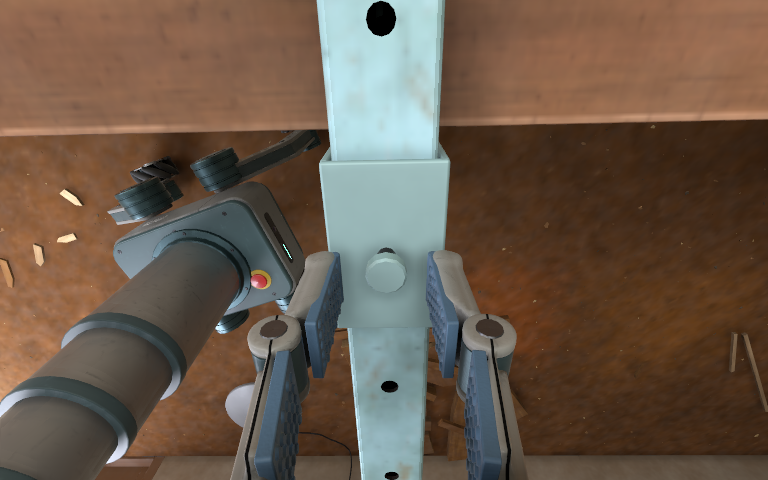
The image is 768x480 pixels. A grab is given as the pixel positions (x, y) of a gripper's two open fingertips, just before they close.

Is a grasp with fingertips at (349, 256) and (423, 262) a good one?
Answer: Yes

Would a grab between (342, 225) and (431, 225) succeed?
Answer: No

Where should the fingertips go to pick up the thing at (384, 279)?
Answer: [[343, 258], [429, 259]]

